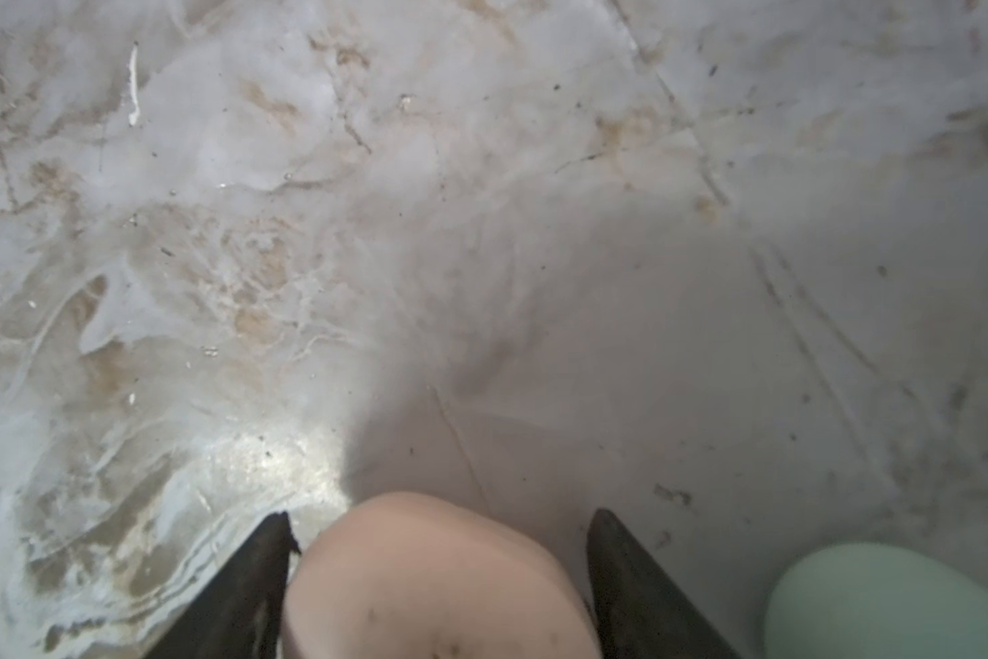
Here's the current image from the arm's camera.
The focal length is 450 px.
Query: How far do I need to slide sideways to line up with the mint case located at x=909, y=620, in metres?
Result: right by 0.073
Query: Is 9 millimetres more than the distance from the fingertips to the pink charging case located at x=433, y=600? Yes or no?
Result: no
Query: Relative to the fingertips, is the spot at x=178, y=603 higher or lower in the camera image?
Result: lower
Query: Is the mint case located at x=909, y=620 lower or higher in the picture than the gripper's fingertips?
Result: lower
